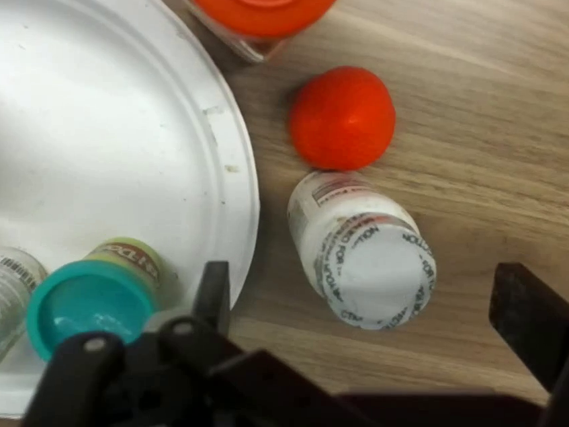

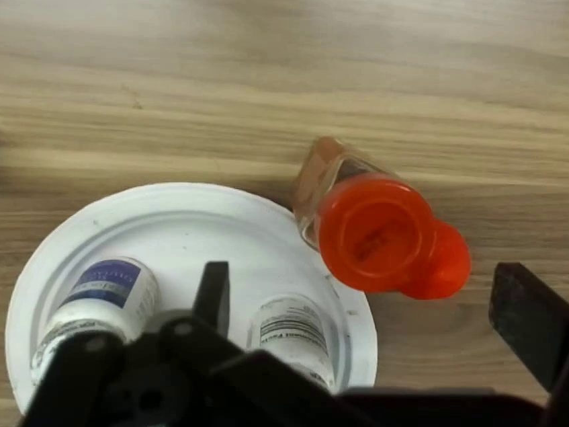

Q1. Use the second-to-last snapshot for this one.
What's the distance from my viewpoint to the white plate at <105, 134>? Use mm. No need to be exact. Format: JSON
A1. {"estimate_mm": 224}

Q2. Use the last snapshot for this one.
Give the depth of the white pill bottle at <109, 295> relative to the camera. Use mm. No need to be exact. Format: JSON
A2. {"estimate_mm": 250}

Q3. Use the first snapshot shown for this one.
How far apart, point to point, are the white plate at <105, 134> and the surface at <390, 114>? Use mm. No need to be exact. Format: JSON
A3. {"estimate_mm": 128}

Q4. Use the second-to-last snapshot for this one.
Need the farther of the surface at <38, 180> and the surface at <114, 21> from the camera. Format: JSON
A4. {"estimate": "surface at <38, 180>"}

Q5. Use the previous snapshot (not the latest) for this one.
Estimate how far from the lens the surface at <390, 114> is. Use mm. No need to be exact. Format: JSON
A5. {"estimate_mm": 202}

